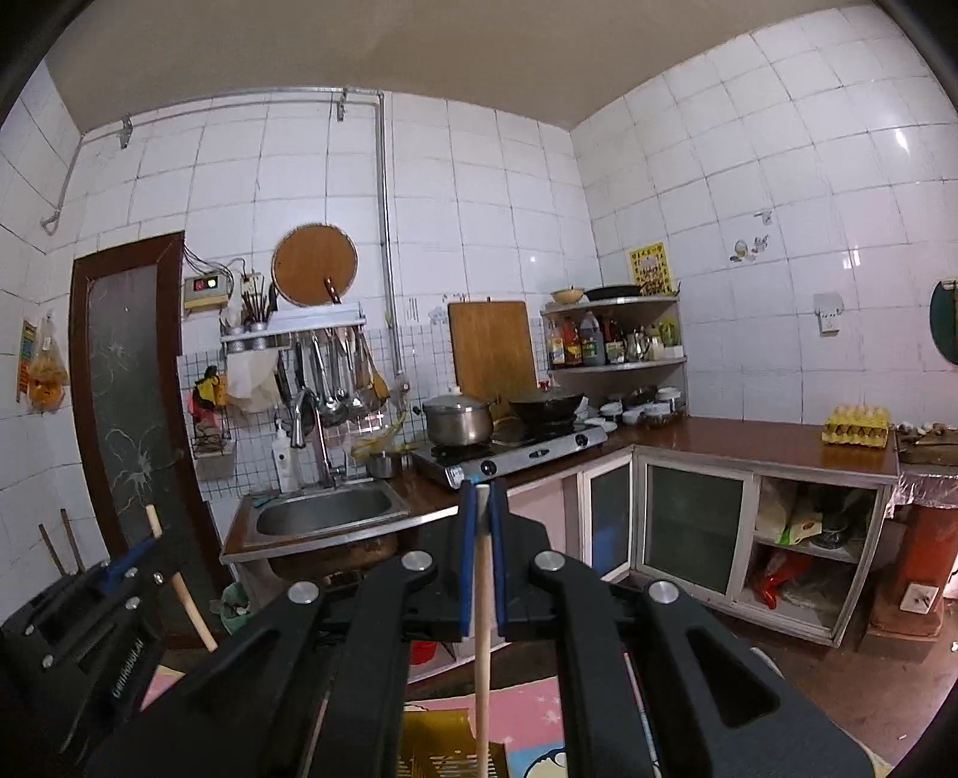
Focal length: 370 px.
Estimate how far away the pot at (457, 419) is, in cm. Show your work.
Actual span ≈ 22.8 cm
Edge pixels: (426, 422), (490, 414)
Apparent span = √((490 - 426)² + (422 - 414)²) = 64 px
Distance from the camera = focal length · actual span / apparent span = 370 · 22.8 / 64 = 131.8 cm
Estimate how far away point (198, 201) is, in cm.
107.7
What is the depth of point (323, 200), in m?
1.36
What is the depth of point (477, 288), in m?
1.74
